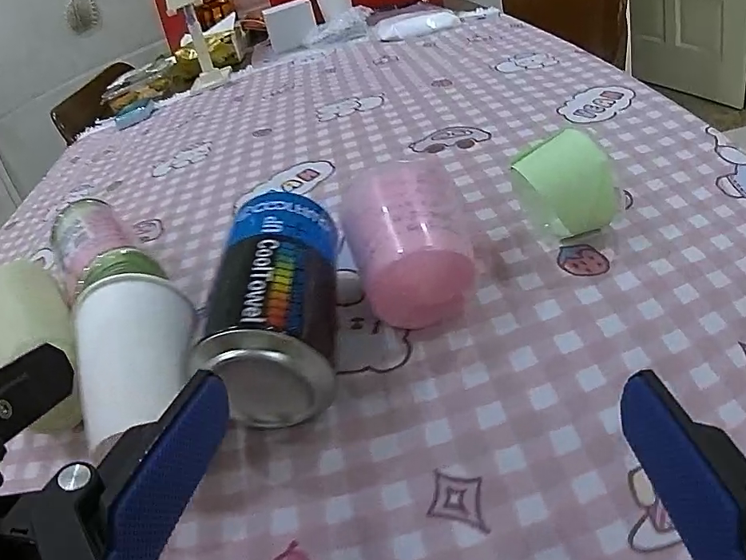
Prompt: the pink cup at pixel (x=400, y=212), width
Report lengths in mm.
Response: Just about 55 mm.

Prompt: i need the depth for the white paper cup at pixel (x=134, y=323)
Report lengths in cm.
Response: 20.0 cm, roughly.

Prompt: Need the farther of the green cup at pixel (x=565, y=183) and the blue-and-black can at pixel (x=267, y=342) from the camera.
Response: Probably the green cup.

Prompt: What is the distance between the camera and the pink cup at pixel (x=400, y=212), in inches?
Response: Around 9.5 in.

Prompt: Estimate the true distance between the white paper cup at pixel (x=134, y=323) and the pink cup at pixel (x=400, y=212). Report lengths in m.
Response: 0.140 m

